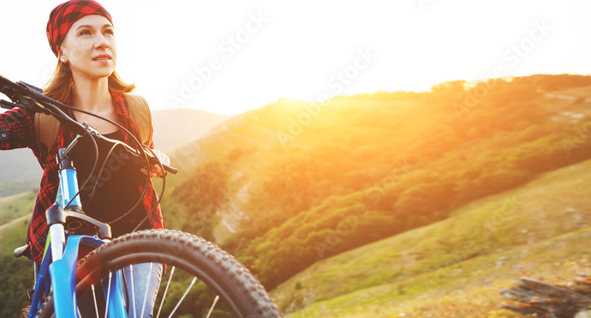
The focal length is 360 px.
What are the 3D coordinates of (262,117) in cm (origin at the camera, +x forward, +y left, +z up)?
(5312, 496, 599)

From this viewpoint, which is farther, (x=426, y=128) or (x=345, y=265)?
(x=426, y=128)

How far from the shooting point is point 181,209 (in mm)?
40229

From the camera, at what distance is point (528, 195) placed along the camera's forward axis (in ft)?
76.6

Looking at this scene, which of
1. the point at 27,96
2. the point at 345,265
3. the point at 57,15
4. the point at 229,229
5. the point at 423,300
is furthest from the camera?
the point at 229,229

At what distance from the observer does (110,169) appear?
6.55 feet

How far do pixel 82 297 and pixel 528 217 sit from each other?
21710 millimetres

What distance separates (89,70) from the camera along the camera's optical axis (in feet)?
6.67

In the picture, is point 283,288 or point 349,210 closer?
point 283,288

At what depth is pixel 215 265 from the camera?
44.3 inches

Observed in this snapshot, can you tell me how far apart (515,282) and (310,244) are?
20.3 metres

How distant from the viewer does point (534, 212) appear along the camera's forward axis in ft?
64.6

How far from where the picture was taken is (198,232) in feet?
120

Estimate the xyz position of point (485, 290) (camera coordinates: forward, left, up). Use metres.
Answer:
(8.81, -4.43, -3.11)

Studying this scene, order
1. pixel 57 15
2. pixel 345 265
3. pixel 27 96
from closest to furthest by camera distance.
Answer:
pixel 27 96
pixel 57 15
pixel 345 265

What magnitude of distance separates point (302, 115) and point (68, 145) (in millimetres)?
48748

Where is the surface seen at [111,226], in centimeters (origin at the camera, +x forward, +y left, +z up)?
(206, 109, -40)

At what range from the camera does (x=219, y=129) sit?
171ft

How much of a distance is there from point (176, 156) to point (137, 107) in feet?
158

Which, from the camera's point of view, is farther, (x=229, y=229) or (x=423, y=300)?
(x=229, y=229)

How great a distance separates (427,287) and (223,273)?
13170 millimetres

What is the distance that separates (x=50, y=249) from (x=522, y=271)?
1321 centimetres

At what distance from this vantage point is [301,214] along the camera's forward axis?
3432 centimetres
